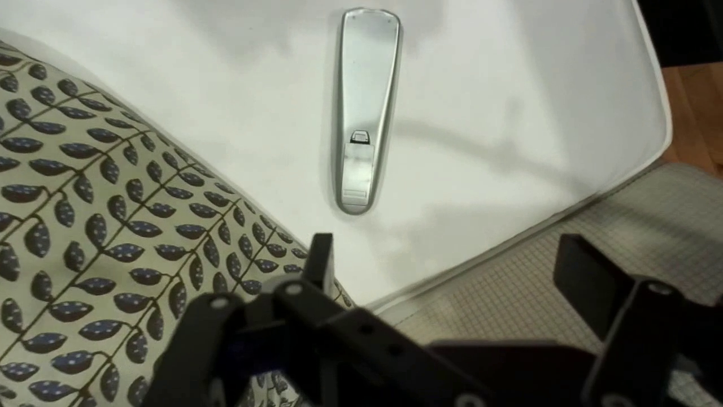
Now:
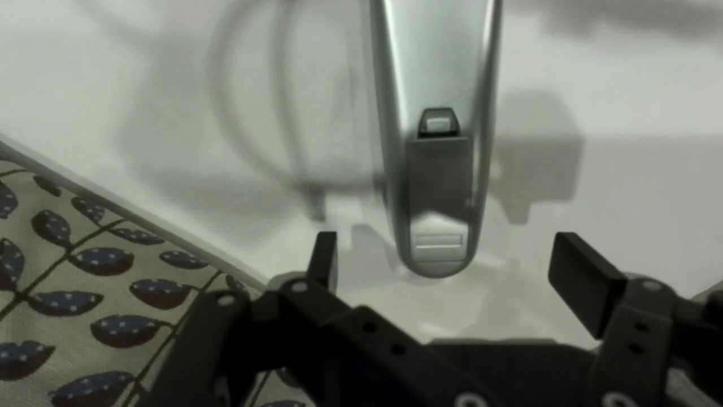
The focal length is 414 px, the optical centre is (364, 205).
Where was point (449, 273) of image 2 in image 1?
[360, 212]
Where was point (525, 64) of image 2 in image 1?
[405, 115]
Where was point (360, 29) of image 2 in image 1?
[329, 87]
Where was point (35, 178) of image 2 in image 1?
[157, 135]
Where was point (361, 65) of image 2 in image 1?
[328, 104]
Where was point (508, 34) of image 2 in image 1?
[398, 100]
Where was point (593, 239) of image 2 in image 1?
[436, 207]
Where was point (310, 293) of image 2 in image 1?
on the gripper
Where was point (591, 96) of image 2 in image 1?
[435, 134]
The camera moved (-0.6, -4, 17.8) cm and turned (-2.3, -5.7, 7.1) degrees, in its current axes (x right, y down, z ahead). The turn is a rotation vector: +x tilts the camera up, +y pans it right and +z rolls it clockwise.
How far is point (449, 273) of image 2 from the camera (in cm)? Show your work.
In image 1: (360, 212)
Lens distortion: small
Without the rotation = (360, 212) rotated by (2.3, 5.7, -7.1) degrees = (401, 193)
Disparity in y = 193 - 273 = -80 px
Pixels from centre = 193 - 205 = -12 px
Depth = (focal length * move down - pixels from centre * move ahead) / disparity = (414 * (-4) - (-12) * 17.8) / (-80) = (-1656 - (-213.6)) / (-80) = -1442.4 / (-80) = 18.0 cm
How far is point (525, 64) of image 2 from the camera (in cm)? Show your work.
In image 1: (405, 115)
Lens distortion: small
Without the rotation = (405, 115) rotated by (2.3, 5.7, -7.1) degrees = (435, 89)
Disparity in x = 435 - 525 = -90 px
Pixels from centre = 435 - 364 = 71 px
Depth = (focal length * move right - pixels from centre * move ahead) / disparity = (414 * (-0.6) - 71 * 17.8) / (-90) = (-248.4 - 1263.8) / (-90) = -1512.2 / (-90) = 16.8 cm
